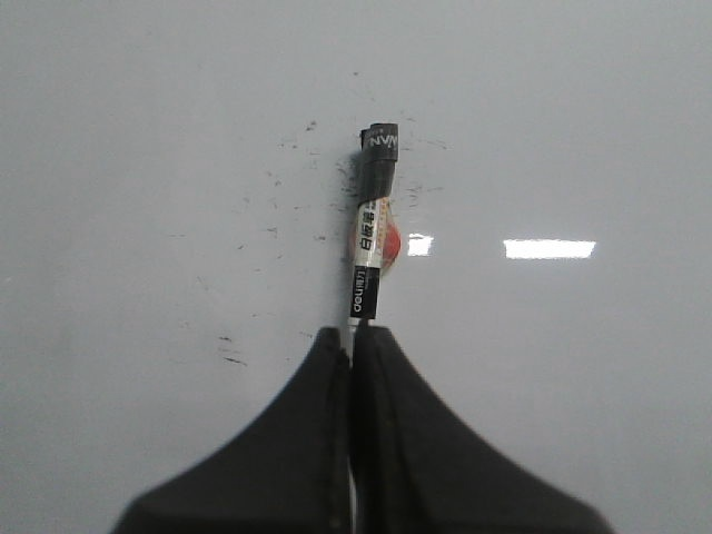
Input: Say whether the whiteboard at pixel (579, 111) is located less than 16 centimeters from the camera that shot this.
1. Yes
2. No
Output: 2.
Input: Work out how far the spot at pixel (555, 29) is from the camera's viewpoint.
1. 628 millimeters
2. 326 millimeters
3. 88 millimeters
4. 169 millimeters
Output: 2.
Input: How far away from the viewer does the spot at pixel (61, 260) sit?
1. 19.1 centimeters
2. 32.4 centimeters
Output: 2.
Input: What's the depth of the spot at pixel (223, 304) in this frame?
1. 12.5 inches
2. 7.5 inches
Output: 1.
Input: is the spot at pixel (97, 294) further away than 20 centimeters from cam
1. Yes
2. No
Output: 1.
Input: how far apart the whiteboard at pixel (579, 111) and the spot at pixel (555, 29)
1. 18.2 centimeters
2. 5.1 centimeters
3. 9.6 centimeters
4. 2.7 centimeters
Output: 2.
